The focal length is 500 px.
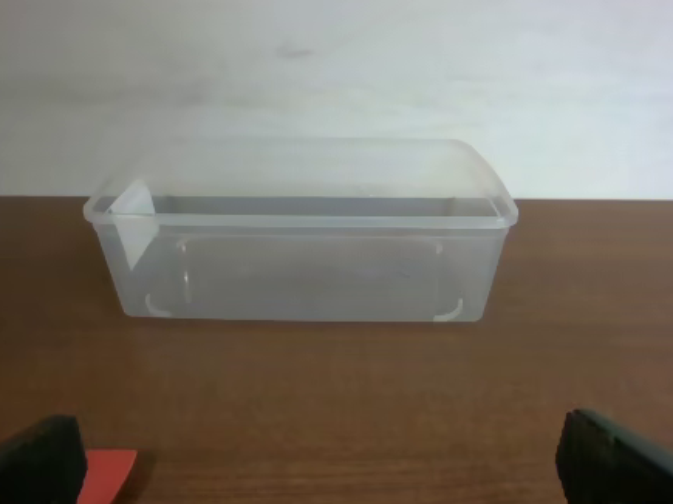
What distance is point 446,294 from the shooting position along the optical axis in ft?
1.275

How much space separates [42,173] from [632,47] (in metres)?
0.703

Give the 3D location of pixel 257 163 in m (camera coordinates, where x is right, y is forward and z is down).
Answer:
(-0.096, 0.613, -0.108)

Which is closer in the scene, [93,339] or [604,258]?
[93,339]

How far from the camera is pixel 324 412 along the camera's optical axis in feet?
1.070

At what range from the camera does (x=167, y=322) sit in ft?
1.333

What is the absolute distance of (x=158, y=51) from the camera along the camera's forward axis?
553 millimetres

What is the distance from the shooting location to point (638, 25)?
0.543m

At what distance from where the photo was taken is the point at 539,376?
359 mm

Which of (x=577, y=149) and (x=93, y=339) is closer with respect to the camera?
(x=93, y=339)

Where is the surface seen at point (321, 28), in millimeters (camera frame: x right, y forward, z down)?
(-17, 543, -240)

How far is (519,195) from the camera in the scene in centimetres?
63.5

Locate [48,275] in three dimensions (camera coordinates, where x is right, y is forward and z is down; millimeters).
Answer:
(-272, 465, 23)

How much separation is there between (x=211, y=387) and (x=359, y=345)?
11.5 cm

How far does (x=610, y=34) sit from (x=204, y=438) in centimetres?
56.6

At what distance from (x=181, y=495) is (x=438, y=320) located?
0.230 metres

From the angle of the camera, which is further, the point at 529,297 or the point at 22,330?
the point at 529,297

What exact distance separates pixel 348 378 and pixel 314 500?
0.097 m

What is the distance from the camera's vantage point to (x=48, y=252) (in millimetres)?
504

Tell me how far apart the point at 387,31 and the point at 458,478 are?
1.474 feet

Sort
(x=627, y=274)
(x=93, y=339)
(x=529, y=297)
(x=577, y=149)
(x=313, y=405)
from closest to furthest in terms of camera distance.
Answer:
(x=313, y=405)
(x=93, y=339)
(x=529, y=297)
(x=627, y=274)
(x=577, y=149)

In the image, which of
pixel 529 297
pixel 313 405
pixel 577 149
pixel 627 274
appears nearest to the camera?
pixel 313 405

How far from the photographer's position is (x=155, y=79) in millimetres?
567
